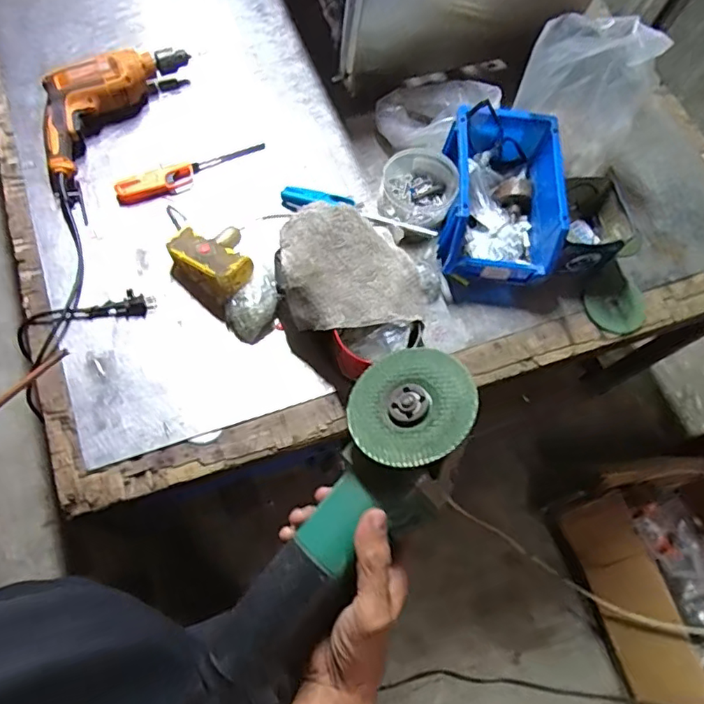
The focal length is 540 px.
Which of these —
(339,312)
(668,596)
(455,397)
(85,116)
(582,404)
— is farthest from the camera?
(582,404)

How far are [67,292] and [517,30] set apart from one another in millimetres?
862

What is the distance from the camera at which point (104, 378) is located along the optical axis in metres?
0.72

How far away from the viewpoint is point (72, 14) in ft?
3.09

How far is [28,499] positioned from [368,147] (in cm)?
114.6

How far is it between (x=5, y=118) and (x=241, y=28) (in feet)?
1.46

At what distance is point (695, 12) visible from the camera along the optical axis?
1.71 metres

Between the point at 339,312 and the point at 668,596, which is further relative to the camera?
the point at 668,596

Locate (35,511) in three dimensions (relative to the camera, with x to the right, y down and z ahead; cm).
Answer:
(-78.9, 39.7, 128.0)

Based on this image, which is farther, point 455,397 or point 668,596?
point 668,596

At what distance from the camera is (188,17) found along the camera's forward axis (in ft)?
3.17

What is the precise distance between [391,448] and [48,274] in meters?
0.65

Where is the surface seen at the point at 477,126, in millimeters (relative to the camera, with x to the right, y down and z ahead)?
(180, -330, 826)

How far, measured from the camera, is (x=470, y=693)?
49.78 inches

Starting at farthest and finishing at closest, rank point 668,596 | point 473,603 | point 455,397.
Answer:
point 473,603 → point 668,596 → point 455,397

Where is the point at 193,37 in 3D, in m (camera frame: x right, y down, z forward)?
(-0.282, -0.552, 0.945)

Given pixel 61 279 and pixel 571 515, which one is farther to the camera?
pixel 571 515

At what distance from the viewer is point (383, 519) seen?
0.37 metres

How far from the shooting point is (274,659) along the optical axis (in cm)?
45.4

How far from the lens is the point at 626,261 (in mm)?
895

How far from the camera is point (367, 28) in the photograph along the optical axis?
34.39 inches

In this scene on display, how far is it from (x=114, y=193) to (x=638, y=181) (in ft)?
2.81

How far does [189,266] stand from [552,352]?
54.5 cm
